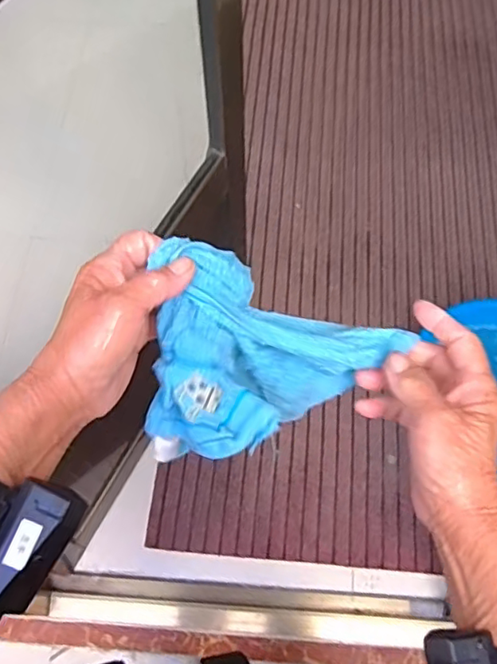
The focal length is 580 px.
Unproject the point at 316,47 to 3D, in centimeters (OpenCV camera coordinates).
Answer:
(21.7, -90.3, 188.9)

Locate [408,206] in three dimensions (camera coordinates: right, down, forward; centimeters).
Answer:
(43.1, -33.7, 157.7)

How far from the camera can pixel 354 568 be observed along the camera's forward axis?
115.5 cm

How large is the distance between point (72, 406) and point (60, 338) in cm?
4.0

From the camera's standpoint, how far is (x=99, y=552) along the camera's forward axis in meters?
1.16

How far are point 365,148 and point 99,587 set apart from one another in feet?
4.34

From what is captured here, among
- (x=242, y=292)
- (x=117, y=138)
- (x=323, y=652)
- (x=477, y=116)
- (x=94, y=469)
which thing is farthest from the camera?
(x=477, y=116)

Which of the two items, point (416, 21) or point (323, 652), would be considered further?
point (416, 21)

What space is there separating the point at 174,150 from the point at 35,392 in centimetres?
62.9

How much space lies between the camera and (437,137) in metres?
1.69

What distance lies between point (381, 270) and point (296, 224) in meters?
0.25

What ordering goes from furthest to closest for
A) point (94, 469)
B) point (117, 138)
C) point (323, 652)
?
point (94, 469), point (323, 652), point (117, 138)

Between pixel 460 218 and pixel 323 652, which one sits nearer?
pixel 323 652

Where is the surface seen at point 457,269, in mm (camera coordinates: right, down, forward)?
(527, -158, 1473)

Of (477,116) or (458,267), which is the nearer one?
(458,267)

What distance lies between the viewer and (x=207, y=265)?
379 mm

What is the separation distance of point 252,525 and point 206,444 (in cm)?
86.3

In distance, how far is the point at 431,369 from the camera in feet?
1.36

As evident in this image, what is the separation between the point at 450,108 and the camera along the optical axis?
1.74 metres

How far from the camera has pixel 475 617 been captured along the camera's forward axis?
0.33 meters

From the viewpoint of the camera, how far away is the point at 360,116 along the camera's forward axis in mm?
1746

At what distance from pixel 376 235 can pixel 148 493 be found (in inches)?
33.89

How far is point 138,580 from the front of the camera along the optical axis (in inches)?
45.21
